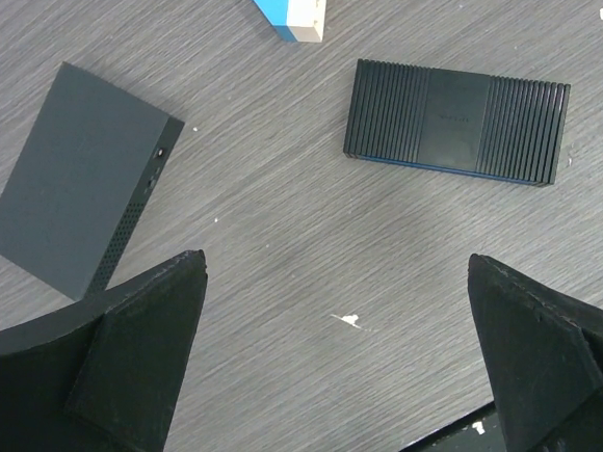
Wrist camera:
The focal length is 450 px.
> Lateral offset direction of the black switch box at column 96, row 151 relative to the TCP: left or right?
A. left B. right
A
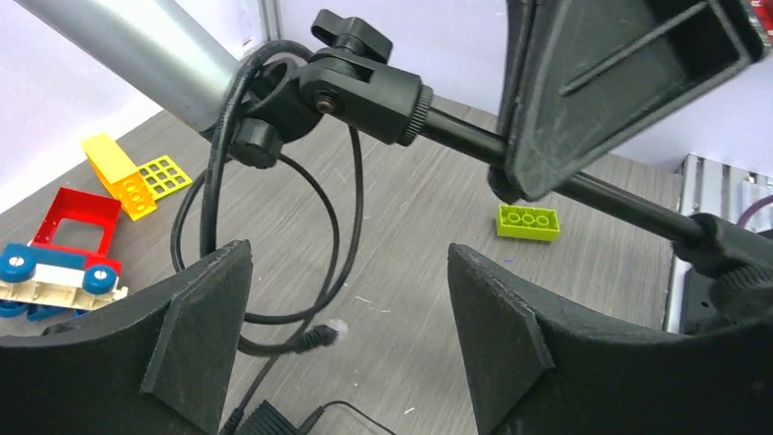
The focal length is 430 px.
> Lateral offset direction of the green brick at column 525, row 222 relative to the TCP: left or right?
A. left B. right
B
